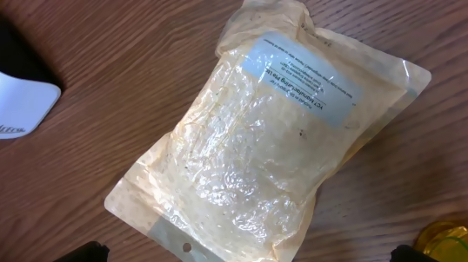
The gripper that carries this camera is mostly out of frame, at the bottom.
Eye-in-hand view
The sideways and vertical offset from the gripper's axis to the white label near column 286, row 66 is 1.9 centimeters to the right and 4.8 centimeters up.
Relative to the gripper's fingertips, the packet near column 305, row 91 is positioned 3.3 centimeters to the right, 3.2 centimeters up and 11.6 centimeters forward.
